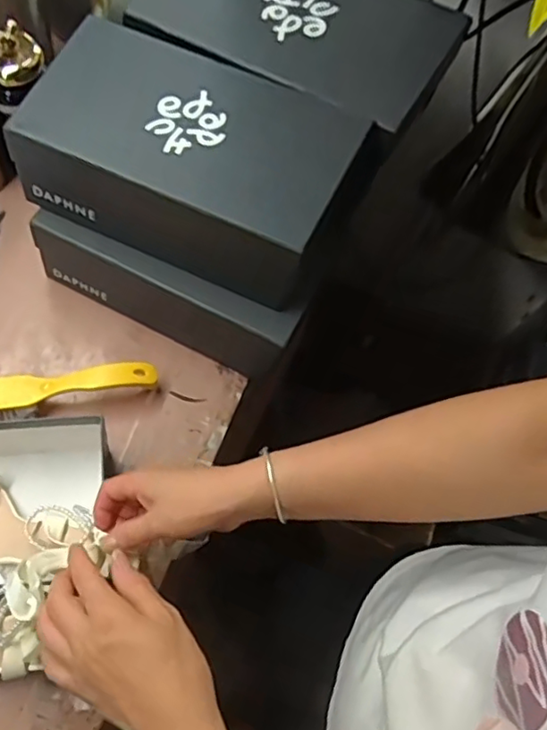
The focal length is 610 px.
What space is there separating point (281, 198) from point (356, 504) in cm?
27.4

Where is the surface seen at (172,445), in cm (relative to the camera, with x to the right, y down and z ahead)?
(-11.6, 9.3, 64.8)

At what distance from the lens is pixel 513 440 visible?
0.409 meters

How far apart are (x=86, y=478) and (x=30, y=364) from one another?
15.5 centimetres

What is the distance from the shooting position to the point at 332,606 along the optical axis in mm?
907

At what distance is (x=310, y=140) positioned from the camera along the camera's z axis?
1.989 feet

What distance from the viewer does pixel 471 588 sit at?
0.447 metres

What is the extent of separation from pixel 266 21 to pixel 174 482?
46.8 cm

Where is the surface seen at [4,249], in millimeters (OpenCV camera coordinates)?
(-333, -135, 710)

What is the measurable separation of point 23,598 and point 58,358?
317 millimetres

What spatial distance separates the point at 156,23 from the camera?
646mm

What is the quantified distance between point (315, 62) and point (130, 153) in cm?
21.1

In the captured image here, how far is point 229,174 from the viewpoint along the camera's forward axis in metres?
0.566

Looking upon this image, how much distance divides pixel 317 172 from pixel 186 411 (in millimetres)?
261

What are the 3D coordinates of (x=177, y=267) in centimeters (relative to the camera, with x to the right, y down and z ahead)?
(-10.7, -9.1, 63.2)

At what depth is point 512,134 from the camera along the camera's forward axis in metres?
0.748

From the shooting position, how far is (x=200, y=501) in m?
0.442

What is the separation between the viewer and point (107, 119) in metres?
0.566
